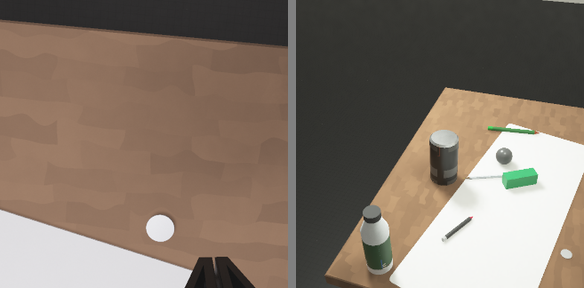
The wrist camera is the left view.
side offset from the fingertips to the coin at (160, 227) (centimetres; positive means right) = -3.1
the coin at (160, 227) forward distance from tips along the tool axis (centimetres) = 9.4
